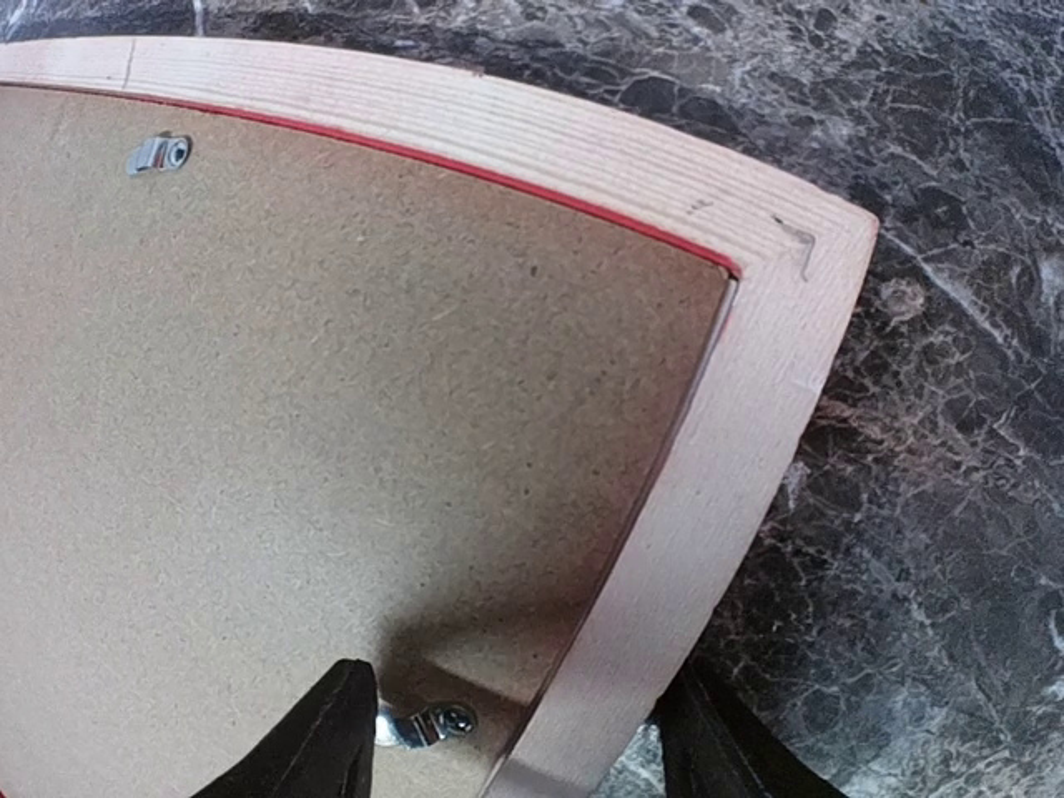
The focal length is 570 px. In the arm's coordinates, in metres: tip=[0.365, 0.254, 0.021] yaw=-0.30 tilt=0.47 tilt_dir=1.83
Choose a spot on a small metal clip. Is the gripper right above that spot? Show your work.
Small metal clip: at (163, 153)
Going straight down, the gripper lands at: (521, 684)
Error right in the picture ≈ -0.089 m
Error up in the picture ≈ 0.111 m
Picture right, in the arm's axes = (cos(yaw), sin(yaw)) = (cos(-0.30), sin(-0.30)) = (0.955, -0.296)
Picture up, in the arm's axes = (-sin(yaw), cos(yaw)) = (0.296, 0.955)
Move = error right · picture right + error up · picture up = -0.089 · (0.955, -0.296) + 0.111 · (0.296, 0.955) = (-0.052, 0.132) m
Goal = tip + move = (0.365, 0.254) + (-0.052, 0.132) = (0.313, 0.386) m
Length of the move = √((-0.052)² + 0.132²) = 0.142 m
Lined up (within 0.02 m)? 0.142 ≥ 0.02, so no
